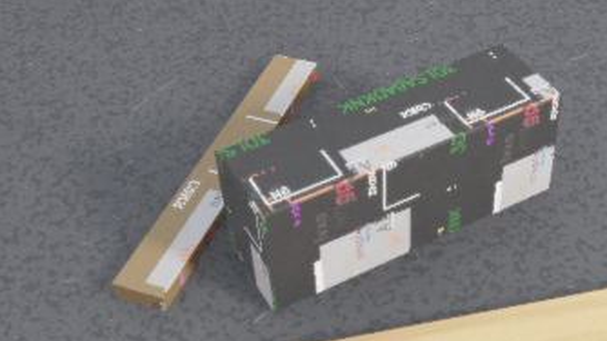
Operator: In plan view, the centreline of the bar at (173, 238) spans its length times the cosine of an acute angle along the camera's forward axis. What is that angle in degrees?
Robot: 26°.
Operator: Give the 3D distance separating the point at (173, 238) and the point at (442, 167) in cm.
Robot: 8 cm.
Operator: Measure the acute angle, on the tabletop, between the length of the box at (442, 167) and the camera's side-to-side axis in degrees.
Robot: 27°.
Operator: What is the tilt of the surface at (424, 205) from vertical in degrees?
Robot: 0°.
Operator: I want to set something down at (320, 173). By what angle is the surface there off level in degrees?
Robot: 0°.
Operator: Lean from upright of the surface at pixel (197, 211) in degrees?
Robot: 90°.
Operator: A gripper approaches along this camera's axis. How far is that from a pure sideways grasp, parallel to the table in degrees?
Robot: 43°.
